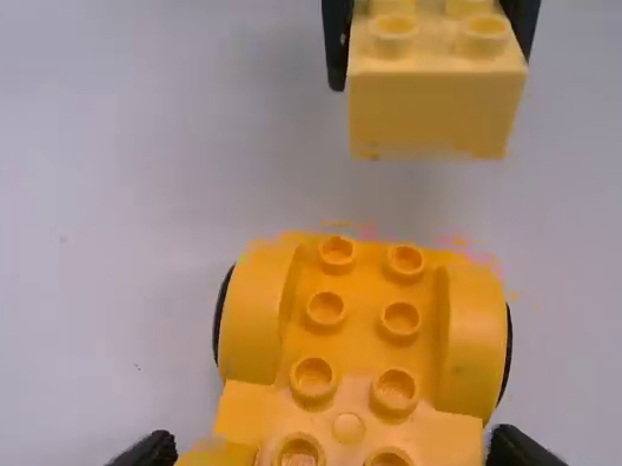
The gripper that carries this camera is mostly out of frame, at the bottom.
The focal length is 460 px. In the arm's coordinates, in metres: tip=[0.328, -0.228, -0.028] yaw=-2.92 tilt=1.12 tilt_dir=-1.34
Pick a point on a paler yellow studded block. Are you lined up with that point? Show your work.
Paler yellow studded block: at (437, 67)
Spot straight below the gripper: (334, 453)
Offset right in the image ≈ 0.021 m
Offset up in the image ≈ 0.054 m
Image right, in the arm's axes = (cos(yaw), sin(yaw)) = (cos(-2.92), sin(-2.92)) = (-0.976, -0.220)
Image up, in the arm's axes = (-sin(yaw), cos(yaw)) = (0.220, -0.976)
Move = offset right · image right + offset up · image up = 0.021 · (-0.976, -0.220) + 0.054 · (0.220, -0.976) = (-0.009, -0.057) m
New position = tip + move = (0.328, -0.228) + (-0.009, -0.057) = (0.319, -0.285) m
Distance to move = √((-0.009)² + (-0.057)²) = 0.058 m
Lined up (within 0.02 m)? 0.058 ≥ 0.02, so no
